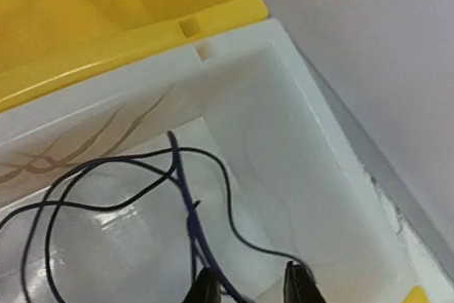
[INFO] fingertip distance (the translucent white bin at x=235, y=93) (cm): 8
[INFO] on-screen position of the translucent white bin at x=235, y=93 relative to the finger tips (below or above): above
